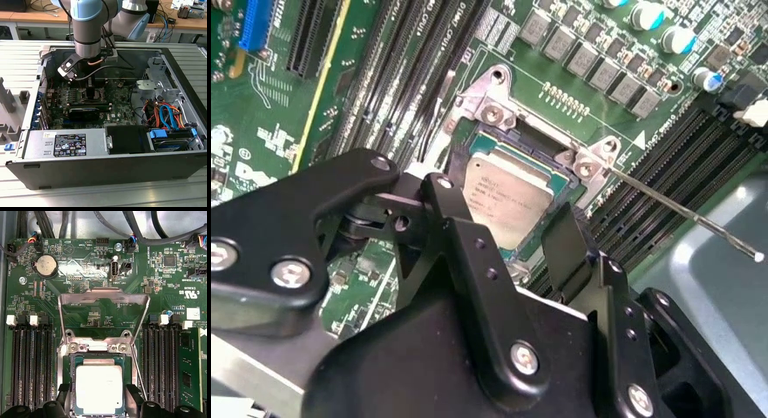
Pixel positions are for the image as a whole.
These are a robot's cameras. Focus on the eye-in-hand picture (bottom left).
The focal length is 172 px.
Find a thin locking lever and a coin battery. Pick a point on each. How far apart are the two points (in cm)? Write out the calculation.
Thin locking lever: pixel (140, 376), depth ≈ 15.2 cm
Coin battery: pixel (45, 265), depth ≈ 16.4 cm
Difference across the image ≈ 13.5 cm
Depth difference = 16.4 − 15.2 = 1.2 cm
Straight-line distance = √(difference across the image² + depth difference²) = √(13.5² + 1.2²) = 13.6 cm
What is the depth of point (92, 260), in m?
0.170
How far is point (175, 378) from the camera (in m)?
0.158
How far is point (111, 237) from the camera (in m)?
0.185
